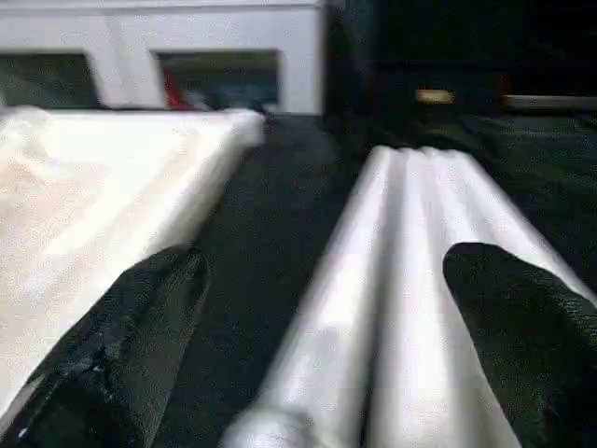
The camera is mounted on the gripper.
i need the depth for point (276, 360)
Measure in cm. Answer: 23.7 centimeters.
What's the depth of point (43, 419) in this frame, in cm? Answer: 4.9 centimeters.
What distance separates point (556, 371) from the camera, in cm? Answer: 6.8 centimeters.
